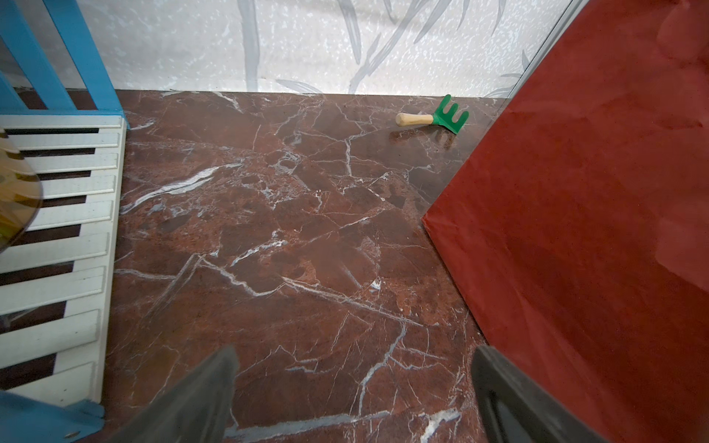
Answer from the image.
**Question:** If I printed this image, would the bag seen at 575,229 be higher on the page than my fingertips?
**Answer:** Yes

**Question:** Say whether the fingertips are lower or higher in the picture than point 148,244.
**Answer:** Lower

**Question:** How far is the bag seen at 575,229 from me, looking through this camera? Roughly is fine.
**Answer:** 17 centimeters

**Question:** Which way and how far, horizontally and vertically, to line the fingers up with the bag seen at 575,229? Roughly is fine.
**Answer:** Right by 16 centimeters and up by 0 centimeters

